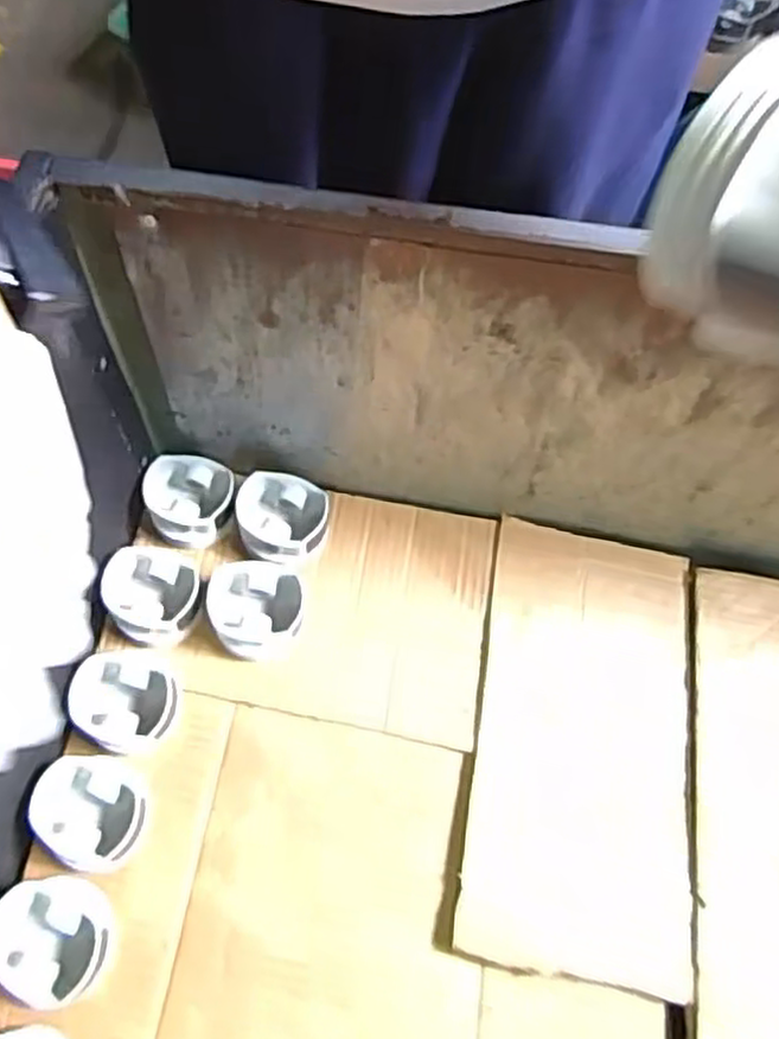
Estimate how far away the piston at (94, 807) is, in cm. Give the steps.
Endpoints: (26, 813), (147, 813)
Actual span ≈ 8.8 cm
Span in pixels = 147 - 26 = 121 px
Focal length ≈ 820 px
Depth = focal length × actual span / span in pixels = 820 × 8.8 / 121 = 59.6 cm
